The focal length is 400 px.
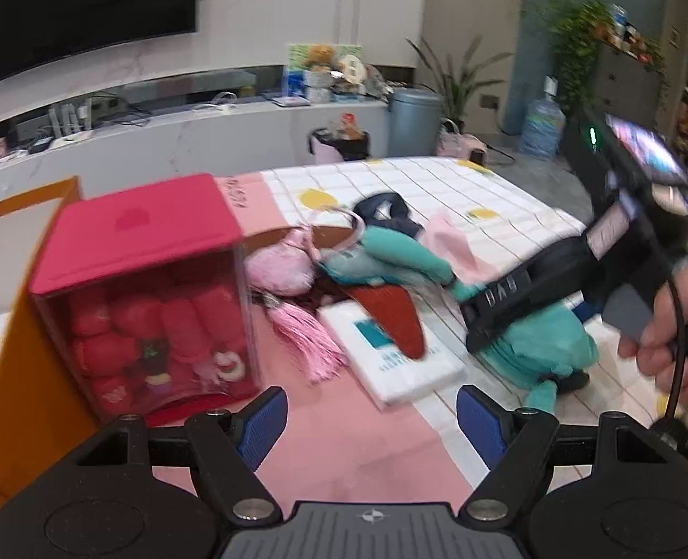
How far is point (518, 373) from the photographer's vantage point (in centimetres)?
24.6

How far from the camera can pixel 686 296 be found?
132 mm

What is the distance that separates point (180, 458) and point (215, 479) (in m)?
0.027

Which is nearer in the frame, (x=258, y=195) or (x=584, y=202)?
(x=258, y=195)

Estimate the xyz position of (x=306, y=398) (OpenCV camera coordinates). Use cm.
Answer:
(-2.5, 7.6, 25.0)

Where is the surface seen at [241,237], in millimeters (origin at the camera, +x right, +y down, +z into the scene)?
(-50, -20, 190)

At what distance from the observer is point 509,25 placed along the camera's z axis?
1958 mm

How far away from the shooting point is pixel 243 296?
0.704 ft

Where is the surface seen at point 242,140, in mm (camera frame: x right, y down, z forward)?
(-434, -587, 1584)

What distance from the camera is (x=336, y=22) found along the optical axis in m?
1.657

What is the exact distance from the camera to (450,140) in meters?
1.841

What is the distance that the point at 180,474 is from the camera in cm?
19.6

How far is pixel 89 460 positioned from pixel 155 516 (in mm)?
32

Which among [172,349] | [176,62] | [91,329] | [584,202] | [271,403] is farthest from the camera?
[584,202]

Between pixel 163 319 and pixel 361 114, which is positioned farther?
pixel 361 114

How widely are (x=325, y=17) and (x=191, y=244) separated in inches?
74.98

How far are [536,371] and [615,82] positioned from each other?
303.8cm

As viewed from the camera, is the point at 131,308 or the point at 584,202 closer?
the point at 131,308

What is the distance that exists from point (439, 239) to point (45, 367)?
1.040 ft

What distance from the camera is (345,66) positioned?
173.9 cm

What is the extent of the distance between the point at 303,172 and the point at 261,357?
0.361 m

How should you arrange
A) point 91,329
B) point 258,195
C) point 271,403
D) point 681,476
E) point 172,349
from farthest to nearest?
point 258,195, point 172,349, point 91,329, point 271,403, point 681,476

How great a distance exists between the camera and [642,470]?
0.055m
